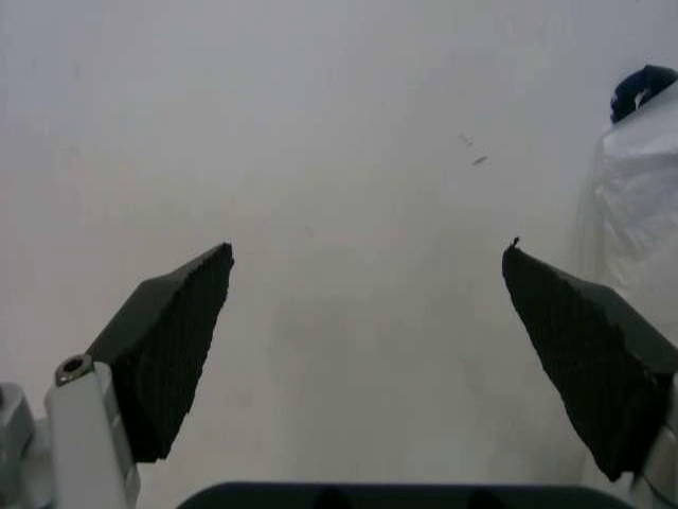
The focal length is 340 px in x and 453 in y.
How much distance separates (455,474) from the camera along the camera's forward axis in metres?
0.403

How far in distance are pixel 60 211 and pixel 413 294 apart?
1.134 ft

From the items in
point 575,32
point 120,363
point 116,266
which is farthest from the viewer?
point 116,266

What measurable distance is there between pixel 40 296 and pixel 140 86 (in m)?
0.199

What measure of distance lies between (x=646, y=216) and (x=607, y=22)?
133mm

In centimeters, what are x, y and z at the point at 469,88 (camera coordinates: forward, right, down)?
(29.9, 11.4, -10.9)

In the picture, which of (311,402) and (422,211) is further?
(311,402)

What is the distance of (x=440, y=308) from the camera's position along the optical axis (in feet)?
1.150

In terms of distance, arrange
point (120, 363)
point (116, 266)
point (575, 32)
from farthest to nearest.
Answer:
point (116, 266), point (575, 32), point (120, 363)

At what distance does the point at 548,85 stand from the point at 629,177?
0.343 ft

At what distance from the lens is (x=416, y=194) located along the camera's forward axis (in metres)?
0.322

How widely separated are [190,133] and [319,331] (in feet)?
0.614

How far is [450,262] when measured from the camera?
1.112 feet

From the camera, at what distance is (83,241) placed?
0.331m

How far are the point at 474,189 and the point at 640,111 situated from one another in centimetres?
14.7

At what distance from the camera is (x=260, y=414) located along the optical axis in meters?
0.384

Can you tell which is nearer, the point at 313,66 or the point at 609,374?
the point at 609,374

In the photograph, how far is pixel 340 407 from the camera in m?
0.381

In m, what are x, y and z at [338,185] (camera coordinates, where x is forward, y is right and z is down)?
(0.319, 0.000, -0.049)

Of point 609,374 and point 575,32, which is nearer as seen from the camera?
point 609,374

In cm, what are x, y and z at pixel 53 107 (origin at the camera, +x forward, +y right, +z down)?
(29.9, -25.1, -9.7)

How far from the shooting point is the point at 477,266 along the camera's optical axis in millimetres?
340

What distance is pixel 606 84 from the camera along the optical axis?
0.979 ft
